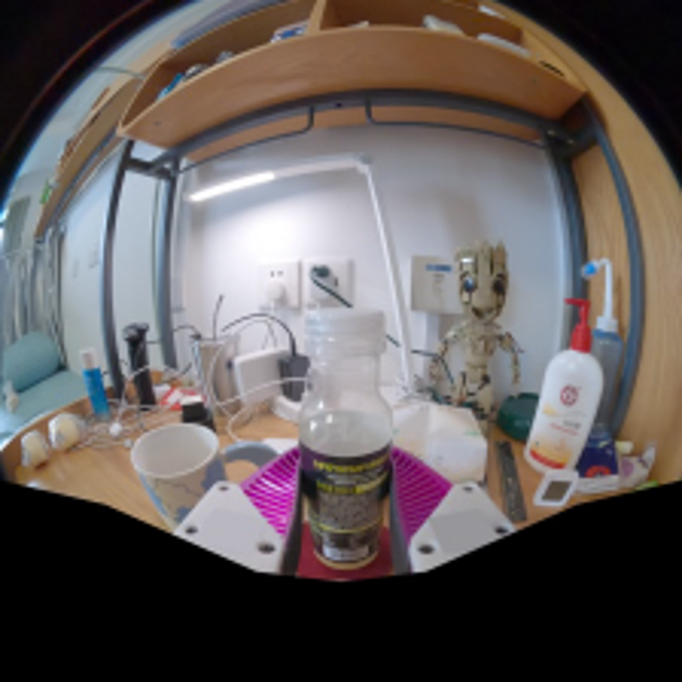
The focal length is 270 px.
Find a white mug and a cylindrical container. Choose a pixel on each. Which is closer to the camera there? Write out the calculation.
White mug: pixel (175, 464), depth ≈ 19.5 cm
Cylindrical container: pixel (345, 421), depth ≈ 10.1 cm
Depths: 10.1 < 19.5
Closer: cylindrical container
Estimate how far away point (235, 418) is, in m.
0.386
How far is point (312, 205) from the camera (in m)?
0.436
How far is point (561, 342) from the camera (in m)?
0.380
